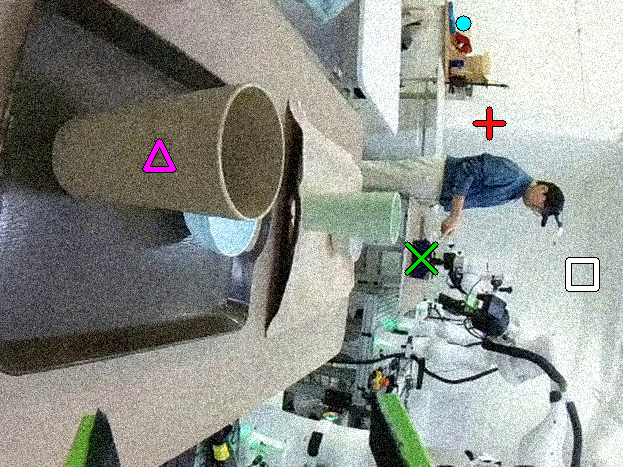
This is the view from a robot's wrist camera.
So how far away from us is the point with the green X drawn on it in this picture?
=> About 2.50 m.
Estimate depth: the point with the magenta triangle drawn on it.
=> The camera is 0.27 m from the point with the magenta triangle drawn on it.
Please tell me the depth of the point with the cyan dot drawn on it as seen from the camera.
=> The camera is 4.30 m from the point with the cyan dot drawn on it.
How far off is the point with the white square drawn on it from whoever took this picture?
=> Estimated at 4.42 m.
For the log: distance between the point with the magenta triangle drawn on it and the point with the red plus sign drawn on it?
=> They're about 4.19 m apart.
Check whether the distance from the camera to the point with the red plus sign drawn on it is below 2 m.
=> no
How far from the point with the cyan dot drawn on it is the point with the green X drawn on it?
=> Approximately 2.97 m.
